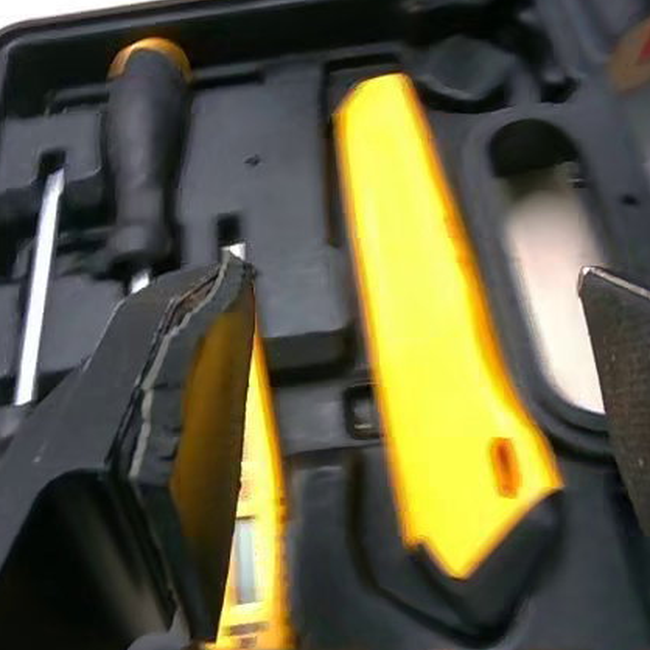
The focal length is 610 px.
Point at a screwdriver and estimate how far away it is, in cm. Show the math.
Pixel: (150, 72)
Endpoints: (109, 161), (175, 169)
Apparent size = √((175 − 109)² + (169 − 161)²) = 66 px
Actual size ≈ 2.0 cm
Depth = focal length × actual size / apparent size = 610 × 2.0 / 66 = 18.5 cm
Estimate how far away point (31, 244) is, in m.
0.18
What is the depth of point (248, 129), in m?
0.18
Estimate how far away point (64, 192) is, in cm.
17.7
